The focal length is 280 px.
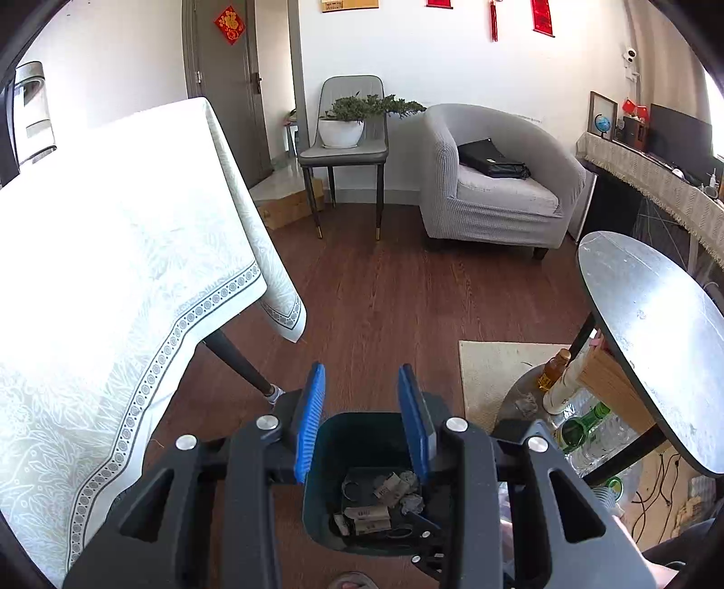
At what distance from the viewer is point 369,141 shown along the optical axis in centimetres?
127.4

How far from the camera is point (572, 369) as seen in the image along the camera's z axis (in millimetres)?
429

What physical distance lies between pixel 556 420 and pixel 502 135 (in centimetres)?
136.7

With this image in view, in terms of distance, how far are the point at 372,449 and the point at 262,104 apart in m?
2.811

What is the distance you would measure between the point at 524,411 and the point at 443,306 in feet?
1.720

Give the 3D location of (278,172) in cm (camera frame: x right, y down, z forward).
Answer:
(-83.0, -130.4, 254.6)

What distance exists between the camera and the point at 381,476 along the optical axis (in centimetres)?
55.1

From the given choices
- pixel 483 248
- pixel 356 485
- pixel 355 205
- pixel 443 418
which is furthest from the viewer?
pixel 355 205

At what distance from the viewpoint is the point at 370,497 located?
51.4 cm

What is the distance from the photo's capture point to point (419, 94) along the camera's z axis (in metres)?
1.206

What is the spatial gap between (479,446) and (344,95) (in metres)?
1.618

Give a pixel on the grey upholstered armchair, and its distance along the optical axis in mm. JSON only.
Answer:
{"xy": [497, 190], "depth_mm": 940}

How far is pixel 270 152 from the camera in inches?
94.44

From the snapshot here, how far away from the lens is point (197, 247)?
11.02 inches

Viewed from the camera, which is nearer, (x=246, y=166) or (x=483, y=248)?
(x=483, y=248)

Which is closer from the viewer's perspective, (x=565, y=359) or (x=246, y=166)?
(x=565, y=359)

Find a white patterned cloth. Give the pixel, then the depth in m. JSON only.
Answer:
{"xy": [135, 253], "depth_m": 0.202}

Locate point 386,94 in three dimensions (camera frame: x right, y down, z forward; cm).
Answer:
(14.8, -114.6, 123.7)

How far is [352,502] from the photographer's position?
507mm

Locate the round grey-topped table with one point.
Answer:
(652, 335)
